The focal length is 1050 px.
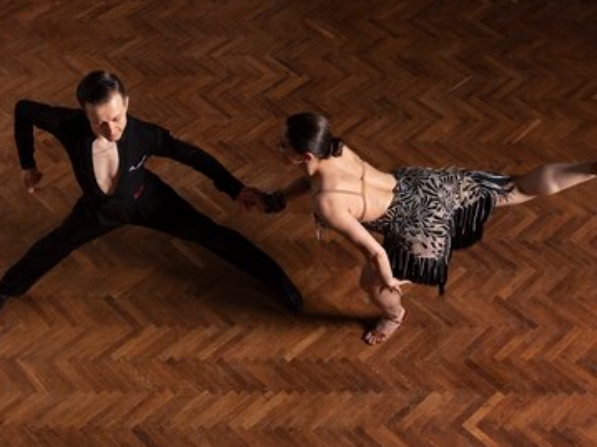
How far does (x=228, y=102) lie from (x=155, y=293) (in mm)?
1240

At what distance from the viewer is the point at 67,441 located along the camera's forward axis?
155 inches

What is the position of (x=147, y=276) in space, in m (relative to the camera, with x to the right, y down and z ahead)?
(-0.64, 0.23, 4.47)

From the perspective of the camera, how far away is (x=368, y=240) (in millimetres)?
3532

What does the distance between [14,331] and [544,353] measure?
7.03ft

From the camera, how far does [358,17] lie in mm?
5708

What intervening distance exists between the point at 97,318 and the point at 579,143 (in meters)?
2.42

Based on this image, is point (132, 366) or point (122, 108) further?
point (132, 366)

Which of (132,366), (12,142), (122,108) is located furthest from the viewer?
(12,142)

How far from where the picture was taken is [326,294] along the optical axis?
14.5 feet

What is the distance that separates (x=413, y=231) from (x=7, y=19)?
119 inches

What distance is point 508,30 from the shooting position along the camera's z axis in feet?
18.5

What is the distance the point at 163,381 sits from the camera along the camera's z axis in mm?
4125

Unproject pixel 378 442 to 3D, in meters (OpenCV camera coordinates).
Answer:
(0.30, 0.82, 3.94)

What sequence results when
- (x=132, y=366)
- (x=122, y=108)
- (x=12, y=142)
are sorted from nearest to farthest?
(x=122, y=108), (x=132, y=366), (x=12, y=142)

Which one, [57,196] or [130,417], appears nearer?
[130,417]

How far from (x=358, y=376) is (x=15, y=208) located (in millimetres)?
1756

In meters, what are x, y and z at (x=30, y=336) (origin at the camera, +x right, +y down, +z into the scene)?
(-1.09, 0.46, 4.26)

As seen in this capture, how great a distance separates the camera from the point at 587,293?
4.40 metres

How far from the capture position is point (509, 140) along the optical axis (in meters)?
5.05

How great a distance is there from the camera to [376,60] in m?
5.45

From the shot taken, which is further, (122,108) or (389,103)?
(389,103)

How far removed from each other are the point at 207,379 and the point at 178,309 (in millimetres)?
370
